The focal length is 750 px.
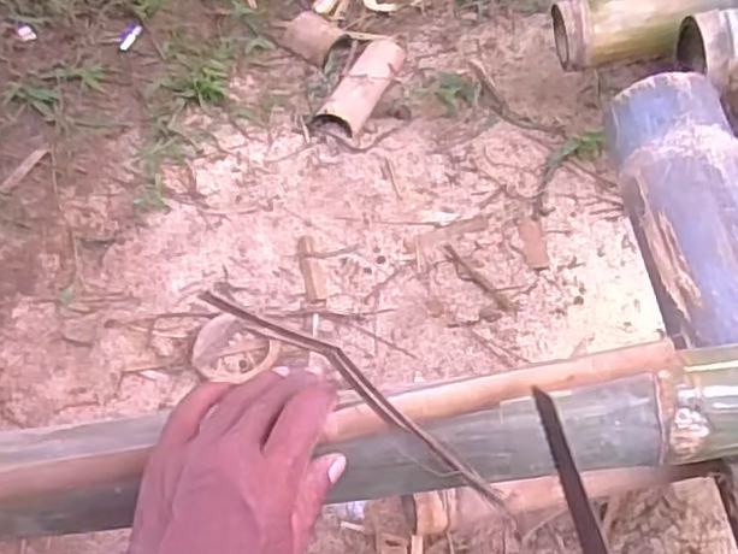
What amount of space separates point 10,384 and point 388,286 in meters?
0.39

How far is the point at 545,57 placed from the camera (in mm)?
1034

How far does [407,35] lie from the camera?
1.09 metres

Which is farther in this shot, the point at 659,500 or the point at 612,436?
the point at 659,500

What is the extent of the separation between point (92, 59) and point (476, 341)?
686mm

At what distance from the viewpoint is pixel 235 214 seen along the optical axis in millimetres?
872

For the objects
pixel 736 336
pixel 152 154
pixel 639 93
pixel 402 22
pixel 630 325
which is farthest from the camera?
pixel 402 22

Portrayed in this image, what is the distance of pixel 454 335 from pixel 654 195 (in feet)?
0.82

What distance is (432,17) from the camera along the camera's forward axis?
3.656 ft

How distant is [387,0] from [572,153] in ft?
1.36

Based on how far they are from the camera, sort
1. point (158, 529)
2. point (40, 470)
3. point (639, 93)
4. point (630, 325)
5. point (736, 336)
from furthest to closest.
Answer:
point (630, 325), point (639, 93), point (736, 336), point (40, 470), point (158, 529)

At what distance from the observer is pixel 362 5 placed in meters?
1.13

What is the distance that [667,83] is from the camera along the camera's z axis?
62.4cm

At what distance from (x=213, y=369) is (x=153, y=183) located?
281 millimetres

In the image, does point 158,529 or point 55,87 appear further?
point 55,87

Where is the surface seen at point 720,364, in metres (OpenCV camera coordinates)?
(0.216, 0.054, 0.461)

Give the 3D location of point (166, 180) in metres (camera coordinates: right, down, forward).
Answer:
(-0.243, -0.116, 0.902)

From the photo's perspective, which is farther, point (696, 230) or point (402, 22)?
point (402, 22)

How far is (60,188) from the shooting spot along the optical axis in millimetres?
890

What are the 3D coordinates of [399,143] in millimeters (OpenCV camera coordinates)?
(38, -166, 938)

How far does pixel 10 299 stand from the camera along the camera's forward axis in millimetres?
799

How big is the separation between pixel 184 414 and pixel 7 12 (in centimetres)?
97.4

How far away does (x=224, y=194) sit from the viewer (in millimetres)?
891
